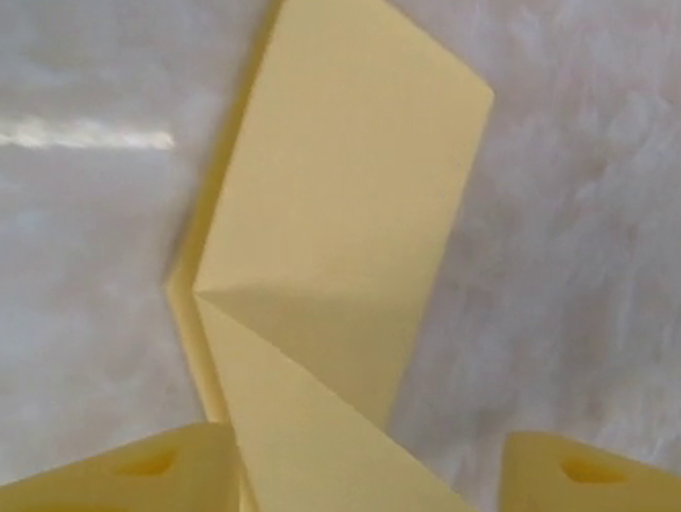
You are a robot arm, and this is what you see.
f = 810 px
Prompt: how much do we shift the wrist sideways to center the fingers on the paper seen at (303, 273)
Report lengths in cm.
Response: 1.9 centimetres to the left

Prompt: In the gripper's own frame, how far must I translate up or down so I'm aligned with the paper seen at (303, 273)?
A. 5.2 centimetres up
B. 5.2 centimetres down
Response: B

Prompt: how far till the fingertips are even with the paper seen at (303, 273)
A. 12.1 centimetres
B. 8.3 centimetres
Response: A

